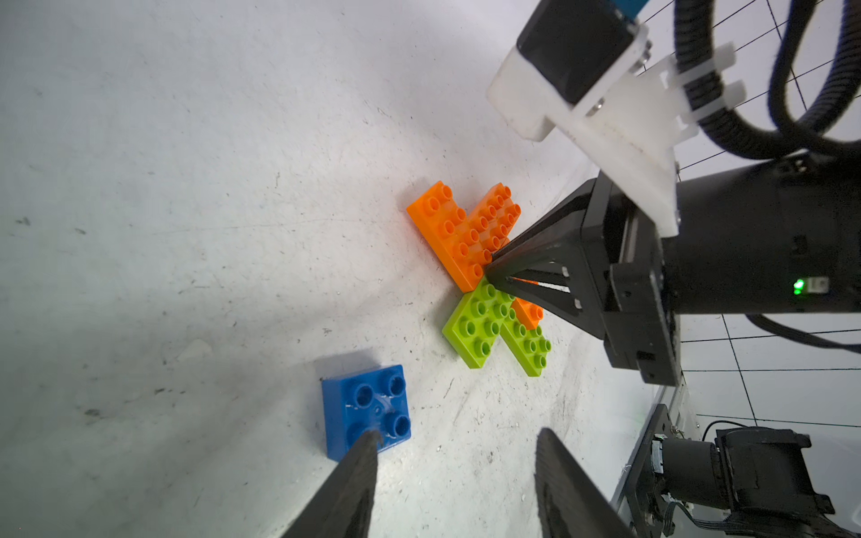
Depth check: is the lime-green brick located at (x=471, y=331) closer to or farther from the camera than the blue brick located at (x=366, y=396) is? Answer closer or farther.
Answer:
Farther.
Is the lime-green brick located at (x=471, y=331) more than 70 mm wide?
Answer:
Nope.
